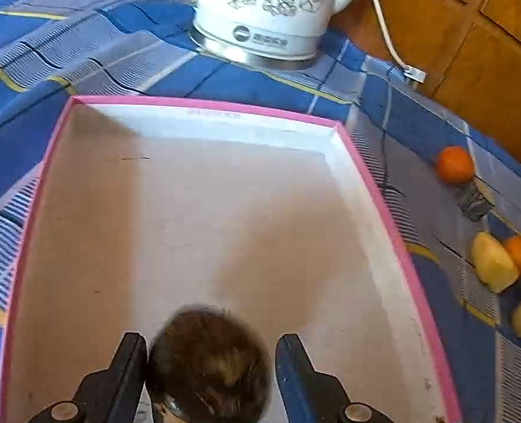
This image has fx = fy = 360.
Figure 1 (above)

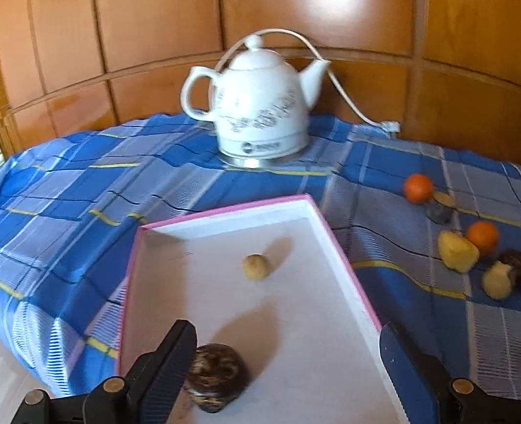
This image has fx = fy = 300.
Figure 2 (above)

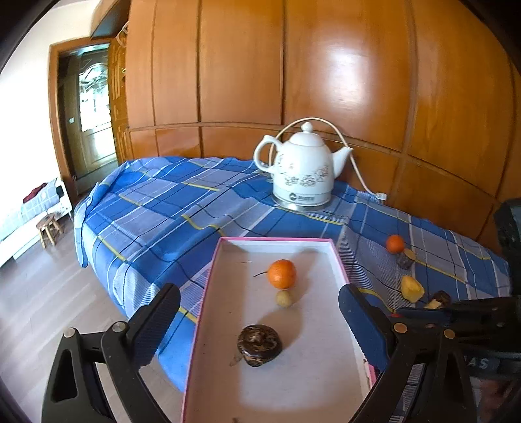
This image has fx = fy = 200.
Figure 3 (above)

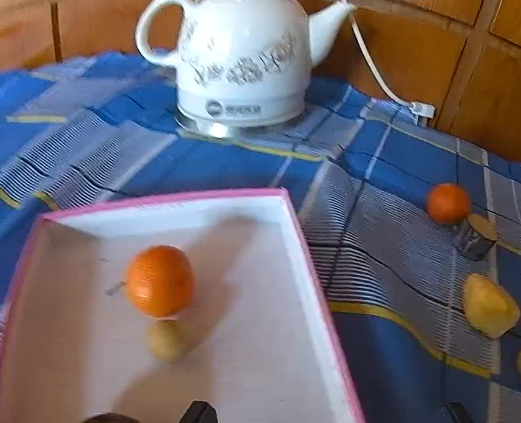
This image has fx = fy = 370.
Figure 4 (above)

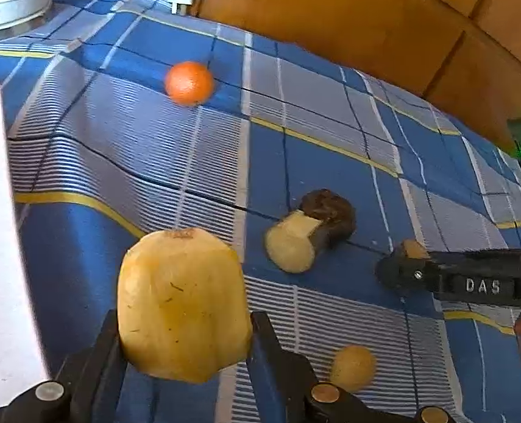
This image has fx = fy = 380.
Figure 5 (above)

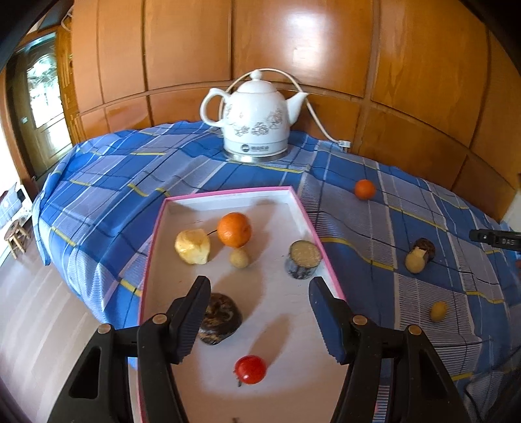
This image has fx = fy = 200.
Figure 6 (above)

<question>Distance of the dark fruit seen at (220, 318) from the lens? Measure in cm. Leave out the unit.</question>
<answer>15.6</answer>
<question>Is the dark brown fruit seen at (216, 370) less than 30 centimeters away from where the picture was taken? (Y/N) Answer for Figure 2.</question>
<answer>Y</answer>
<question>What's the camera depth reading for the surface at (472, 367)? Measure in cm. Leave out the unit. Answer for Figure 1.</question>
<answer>18.8</answer>
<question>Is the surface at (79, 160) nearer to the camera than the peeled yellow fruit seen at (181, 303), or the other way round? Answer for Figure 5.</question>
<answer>peeled yellow fruit seen at (181, 303)</answer>
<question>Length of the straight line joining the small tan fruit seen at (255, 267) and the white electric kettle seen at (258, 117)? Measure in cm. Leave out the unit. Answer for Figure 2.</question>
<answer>23.3</answer>
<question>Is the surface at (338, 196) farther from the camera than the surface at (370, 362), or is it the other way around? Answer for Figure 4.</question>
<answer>surface at (338, 196)</answer>
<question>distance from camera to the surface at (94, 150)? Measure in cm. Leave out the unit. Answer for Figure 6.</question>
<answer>51.4</answer>
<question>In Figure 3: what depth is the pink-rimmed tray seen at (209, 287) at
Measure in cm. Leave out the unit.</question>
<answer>24.7</answer>
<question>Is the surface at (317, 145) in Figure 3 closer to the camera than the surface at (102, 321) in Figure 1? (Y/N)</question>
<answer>N</answer>
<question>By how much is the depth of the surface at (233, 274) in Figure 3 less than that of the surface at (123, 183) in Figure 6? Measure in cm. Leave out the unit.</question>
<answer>6.8</answer>
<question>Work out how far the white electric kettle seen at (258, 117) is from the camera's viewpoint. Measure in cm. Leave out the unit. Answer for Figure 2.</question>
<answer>40.9</answer>
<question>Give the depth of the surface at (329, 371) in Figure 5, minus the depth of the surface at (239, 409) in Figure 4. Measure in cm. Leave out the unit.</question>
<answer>2.6</answer>
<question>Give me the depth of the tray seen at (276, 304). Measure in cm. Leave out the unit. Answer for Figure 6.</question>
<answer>19.1</answer>
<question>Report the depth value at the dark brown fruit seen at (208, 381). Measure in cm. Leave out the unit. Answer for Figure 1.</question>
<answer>9.8</answer>
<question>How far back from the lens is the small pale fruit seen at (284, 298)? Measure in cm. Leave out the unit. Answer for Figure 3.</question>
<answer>23.8</answer>
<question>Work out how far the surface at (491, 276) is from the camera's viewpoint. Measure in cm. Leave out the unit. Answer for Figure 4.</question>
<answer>26.7</answer>
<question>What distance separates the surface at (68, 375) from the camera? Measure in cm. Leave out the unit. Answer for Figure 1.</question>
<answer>12.2</answer>
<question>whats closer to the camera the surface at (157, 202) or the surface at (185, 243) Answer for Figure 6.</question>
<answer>surface at (185, 243)</answer>
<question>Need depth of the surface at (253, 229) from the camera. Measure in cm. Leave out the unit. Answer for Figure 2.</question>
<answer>32.4</answer>
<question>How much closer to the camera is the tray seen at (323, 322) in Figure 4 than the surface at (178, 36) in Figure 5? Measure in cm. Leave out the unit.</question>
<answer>19.8</answer>
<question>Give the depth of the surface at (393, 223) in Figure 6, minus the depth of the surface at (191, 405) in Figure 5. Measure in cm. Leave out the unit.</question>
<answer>14.1</answer>
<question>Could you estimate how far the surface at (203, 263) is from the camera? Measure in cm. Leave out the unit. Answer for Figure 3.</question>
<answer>31.2</answer>
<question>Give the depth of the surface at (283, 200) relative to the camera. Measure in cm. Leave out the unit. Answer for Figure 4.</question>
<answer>26.4</answer>
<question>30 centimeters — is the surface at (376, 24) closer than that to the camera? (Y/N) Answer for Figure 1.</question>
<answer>N</answer>
